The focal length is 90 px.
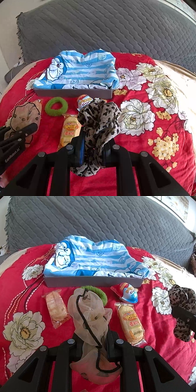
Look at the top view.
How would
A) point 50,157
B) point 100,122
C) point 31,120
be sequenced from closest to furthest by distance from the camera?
point 50,157
point 100,122
point 31,120

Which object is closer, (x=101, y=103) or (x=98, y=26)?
(x=101, y=103)

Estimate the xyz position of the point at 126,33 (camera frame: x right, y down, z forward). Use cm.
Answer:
(20.6, -46.6, 52.0)

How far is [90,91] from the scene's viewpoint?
272 millimetres

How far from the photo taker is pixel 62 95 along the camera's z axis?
304 mm

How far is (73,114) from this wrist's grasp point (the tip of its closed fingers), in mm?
112

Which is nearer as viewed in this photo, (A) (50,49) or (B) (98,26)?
(B) (98,26)

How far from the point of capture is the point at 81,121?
0.339ft

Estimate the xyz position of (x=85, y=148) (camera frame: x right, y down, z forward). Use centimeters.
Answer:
(-1.2, 5.3, 8.6)

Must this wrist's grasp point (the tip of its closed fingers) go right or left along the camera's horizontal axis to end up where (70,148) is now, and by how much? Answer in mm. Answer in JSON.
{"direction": "left", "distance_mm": 19}

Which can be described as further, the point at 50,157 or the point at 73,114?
the point at 73,114

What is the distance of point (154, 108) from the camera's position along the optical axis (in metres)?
0.230

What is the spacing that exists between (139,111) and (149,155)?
0.186 meters

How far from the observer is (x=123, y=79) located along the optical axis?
0.338 meters

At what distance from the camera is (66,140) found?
0.172 metres

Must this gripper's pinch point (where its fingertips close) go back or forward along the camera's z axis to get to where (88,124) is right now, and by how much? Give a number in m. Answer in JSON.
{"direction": "back", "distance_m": 0.028}

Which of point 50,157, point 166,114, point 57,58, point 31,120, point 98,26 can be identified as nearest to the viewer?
point 50,157

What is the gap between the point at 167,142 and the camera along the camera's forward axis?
6.18 inches

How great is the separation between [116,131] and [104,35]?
2.191 ft

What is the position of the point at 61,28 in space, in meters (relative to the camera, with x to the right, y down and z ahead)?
(-0.265, -0.534, 0.519)

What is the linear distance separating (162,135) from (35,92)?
0.488 metres

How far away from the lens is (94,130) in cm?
9.0

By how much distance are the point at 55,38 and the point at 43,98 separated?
552 mm

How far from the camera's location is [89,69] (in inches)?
16.34

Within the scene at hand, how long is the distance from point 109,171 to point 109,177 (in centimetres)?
1.4

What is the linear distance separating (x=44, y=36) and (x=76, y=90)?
672 mm

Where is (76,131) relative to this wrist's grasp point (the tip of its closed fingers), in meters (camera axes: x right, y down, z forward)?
(-0.042, 0.026, 0.064)
